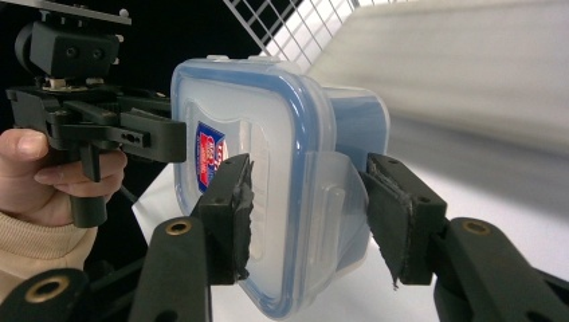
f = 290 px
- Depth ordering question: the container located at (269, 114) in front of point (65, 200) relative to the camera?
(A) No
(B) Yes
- B
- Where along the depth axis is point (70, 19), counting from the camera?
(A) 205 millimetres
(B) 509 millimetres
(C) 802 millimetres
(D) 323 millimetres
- A
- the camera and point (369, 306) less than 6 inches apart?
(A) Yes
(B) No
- B
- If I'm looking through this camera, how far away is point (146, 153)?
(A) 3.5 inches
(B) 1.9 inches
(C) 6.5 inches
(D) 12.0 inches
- C
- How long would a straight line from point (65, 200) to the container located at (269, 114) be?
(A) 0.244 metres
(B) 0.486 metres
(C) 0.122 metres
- A
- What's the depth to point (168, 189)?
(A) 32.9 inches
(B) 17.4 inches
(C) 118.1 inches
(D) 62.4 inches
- B
